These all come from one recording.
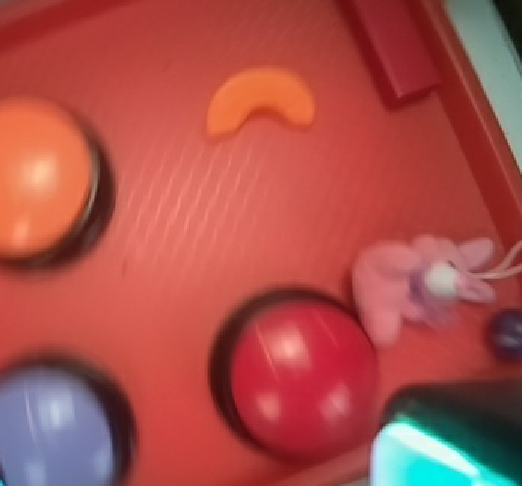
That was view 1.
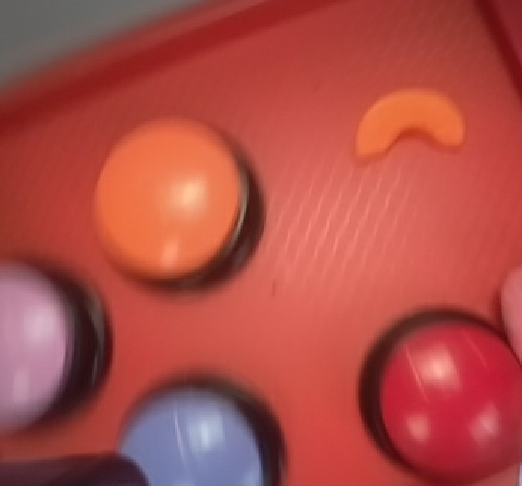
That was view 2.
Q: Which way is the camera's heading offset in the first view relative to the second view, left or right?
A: Right.
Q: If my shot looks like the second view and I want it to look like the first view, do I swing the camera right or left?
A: Right.
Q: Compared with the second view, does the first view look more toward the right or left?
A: Right.
